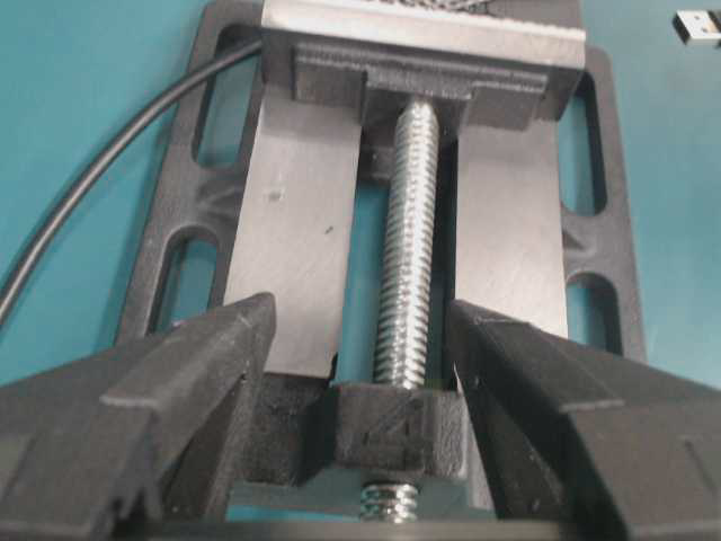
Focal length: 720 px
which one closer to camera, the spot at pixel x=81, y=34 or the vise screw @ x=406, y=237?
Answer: vise screw @ x=406, y=237
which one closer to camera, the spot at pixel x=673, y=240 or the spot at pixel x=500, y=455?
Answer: spot at pixel x=500, y=455
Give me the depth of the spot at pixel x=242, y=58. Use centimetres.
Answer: 25.3
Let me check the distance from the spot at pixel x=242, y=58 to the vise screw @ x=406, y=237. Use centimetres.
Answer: 9.8
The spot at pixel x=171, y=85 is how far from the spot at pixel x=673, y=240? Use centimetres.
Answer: 19.4
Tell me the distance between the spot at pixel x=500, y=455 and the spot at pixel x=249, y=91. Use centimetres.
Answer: 19.9
